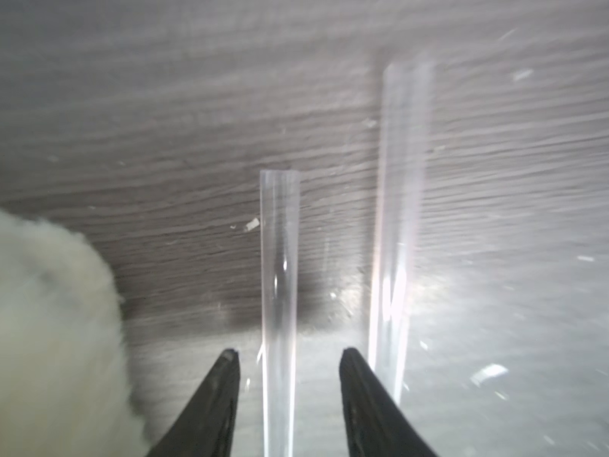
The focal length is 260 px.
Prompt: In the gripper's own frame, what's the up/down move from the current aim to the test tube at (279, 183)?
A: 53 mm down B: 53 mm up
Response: B

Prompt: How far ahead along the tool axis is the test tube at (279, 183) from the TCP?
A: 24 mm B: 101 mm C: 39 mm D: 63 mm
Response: C

